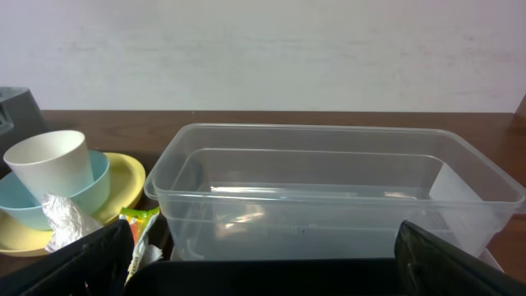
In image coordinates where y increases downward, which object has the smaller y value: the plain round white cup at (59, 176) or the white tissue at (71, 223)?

the plain round white cup

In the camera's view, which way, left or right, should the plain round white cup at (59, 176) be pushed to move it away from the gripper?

left

